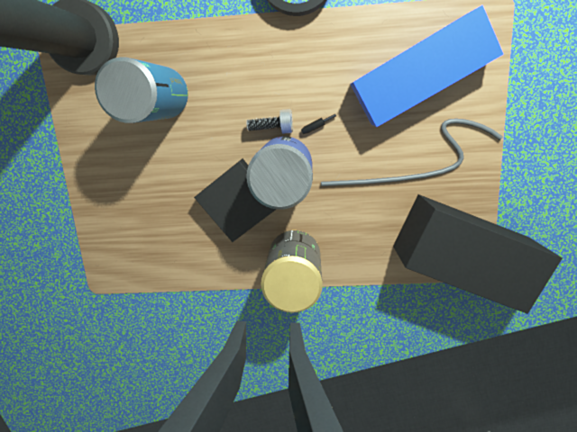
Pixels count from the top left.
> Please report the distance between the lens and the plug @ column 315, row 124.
20.8 in
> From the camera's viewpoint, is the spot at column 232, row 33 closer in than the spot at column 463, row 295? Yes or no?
Yes
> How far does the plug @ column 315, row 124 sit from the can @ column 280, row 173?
4.6 in
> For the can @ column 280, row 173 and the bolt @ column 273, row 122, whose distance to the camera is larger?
The bolt
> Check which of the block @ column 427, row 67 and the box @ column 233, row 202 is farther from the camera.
The box
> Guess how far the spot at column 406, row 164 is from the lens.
21.5 in
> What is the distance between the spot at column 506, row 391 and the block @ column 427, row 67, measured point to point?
53.8 in
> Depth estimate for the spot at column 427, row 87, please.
18.8 in
